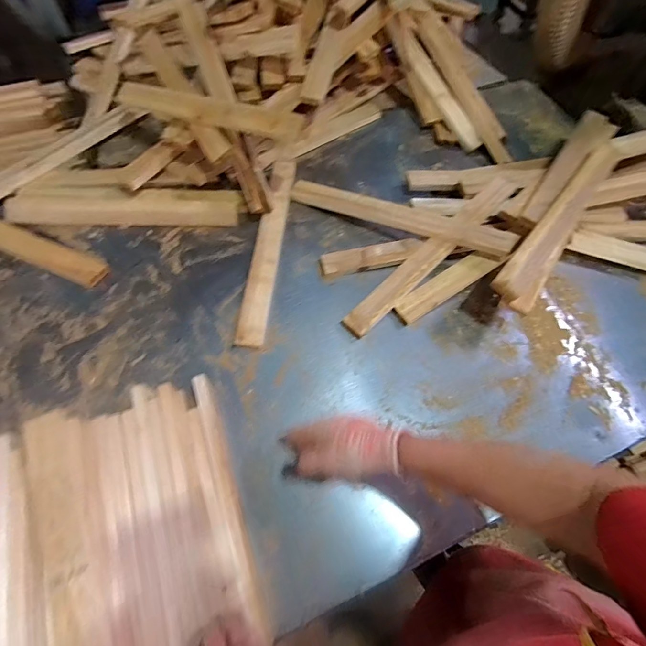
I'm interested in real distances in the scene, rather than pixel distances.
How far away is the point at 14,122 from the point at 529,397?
61.74 inches

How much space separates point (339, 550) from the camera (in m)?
0.520

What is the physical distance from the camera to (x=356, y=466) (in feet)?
1.393

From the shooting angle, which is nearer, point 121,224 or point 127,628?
point 127,628

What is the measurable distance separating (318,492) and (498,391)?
370 millimetres

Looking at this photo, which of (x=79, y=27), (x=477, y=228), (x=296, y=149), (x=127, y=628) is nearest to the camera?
(x=127, y=628)

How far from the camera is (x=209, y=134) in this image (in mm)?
744

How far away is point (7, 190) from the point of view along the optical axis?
30.78 inches

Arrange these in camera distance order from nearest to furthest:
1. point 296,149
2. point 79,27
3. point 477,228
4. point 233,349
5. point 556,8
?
point 233,349 → point 477,228 → point 296,149 → point 556,8 → point 79,27

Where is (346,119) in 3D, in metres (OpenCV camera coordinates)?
(0.066, -0.579, 0.992)

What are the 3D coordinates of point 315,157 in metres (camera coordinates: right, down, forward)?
(-0.021, -0.442, 0.932)

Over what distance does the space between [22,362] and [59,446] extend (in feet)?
0.738

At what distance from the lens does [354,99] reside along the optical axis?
1023mm

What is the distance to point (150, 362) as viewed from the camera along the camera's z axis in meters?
0.633

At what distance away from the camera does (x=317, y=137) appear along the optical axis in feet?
3.128

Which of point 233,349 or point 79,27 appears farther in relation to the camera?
point 79,27

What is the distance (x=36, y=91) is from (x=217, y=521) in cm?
138.1

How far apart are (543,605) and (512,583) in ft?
0.229

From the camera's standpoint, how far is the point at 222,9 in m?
0.758

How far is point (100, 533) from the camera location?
1.516 ft

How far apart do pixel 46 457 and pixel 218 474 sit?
9.54 inches

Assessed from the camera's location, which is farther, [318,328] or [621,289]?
[621,289]

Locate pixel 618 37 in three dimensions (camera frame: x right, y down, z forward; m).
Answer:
(0.916, -0.886, 1.081)
